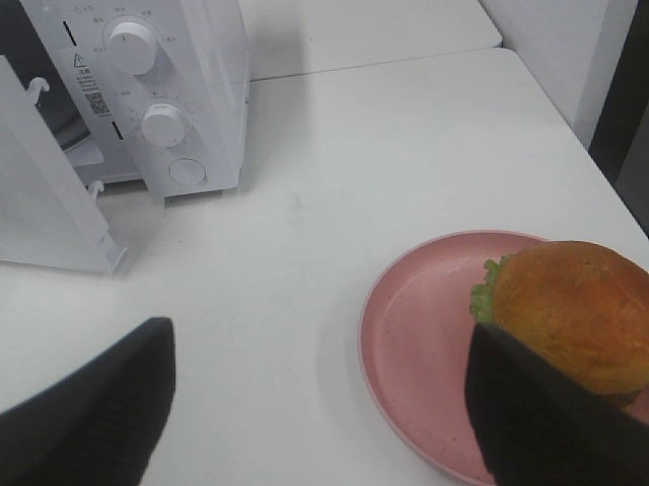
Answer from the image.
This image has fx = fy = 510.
depth order the burger located at [573, 309] vs the spot at [162, 124] - farther = The spot at [162, 124]
depth excess of the spot at [577, 54] over the pink plate located at [416, 334] = 0.129 meters
the spot at [127, 224] distance from lens = 0.528 meters
camera-to-spot at [87, 428] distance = 0.075 meters
closer one (the spot at [3, 421], the spot at [258, 322]) = The spot at [3, 421]
the spot at [415, 70] camera depth = 0.652 meters
measured distance the spot at [127, 224] to the pink plate located at [416, 334] = 0.319 meters
